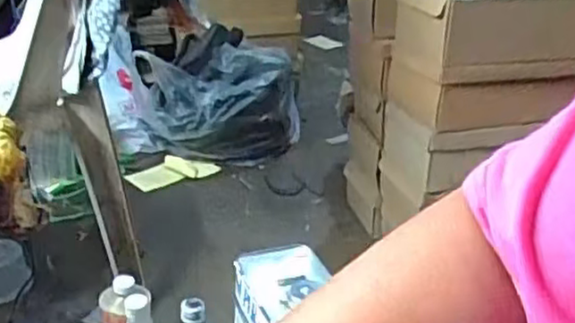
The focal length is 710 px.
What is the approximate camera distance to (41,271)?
122.3cm

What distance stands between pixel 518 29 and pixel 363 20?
0.898 feet

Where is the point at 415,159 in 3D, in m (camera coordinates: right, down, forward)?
(0.207, -0.003, 1.163)

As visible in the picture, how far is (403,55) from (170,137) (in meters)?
0.634

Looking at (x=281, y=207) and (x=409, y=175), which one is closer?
(x=409, y=175)

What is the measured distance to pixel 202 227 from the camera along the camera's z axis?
4.642 ft

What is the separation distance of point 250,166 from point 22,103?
0.802 meters

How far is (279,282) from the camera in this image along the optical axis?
876mm

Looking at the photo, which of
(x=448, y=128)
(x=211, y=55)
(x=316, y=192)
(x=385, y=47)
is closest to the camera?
(x=448, y=128)

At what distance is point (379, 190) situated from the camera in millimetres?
1319

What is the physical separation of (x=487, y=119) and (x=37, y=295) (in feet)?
2.656

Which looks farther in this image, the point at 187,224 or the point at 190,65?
the point at 190,65

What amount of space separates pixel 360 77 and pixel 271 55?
1.631 ft

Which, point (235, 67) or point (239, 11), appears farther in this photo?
point (239, 11)

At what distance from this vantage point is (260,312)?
836 mm

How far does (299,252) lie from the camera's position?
3.089 feet

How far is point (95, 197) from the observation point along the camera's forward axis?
3.460ft

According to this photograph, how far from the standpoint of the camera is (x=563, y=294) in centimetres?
27.4

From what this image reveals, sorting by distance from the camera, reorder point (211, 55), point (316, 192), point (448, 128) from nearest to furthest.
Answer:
1. point (448, 128)
2. point (316, 192)
3. point (211, 55)

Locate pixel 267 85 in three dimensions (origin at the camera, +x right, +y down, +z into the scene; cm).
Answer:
(-4.8, -18.0, 167.5)

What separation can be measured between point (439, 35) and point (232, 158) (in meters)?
0.709

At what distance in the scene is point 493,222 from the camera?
302 millimetres

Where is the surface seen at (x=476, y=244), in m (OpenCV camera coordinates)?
(0.081, 0.036, 0.310)
